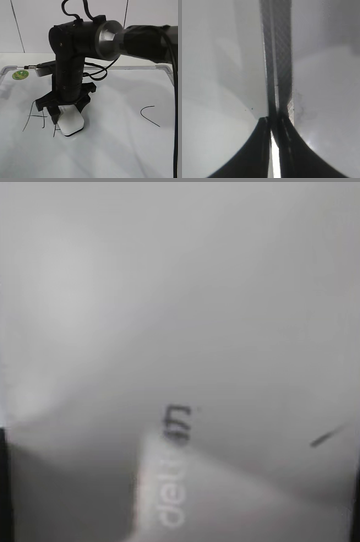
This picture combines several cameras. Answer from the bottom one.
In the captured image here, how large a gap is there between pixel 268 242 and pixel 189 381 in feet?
0.081

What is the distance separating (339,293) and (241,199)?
0.021 m

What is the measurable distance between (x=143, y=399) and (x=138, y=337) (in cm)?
1.0

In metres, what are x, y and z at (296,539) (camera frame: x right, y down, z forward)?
(0.020, 0.030, 0.102)

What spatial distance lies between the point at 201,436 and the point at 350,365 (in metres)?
0.026

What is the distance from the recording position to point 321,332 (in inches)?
3.64

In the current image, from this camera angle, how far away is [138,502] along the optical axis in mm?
102

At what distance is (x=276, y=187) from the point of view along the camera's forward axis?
0.285 feet

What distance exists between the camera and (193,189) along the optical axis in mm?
88

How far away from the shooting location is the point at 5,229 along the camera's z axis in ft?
0.307

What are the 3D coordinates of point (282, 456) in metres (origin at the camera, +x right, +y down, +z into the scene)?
(0.016, 0.015, 0.098)

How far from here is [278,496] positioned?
100 mm

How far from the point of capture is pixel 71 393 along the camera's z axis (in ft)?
0.321

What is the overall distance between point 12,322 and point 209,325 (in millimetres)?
32

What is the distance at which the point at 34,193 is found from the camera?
0.091 m

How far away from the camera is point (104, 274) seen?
92 millimetres

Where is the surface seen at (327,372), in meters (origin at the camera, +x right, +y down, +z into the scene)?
(0.023, 0.002, 0.094)
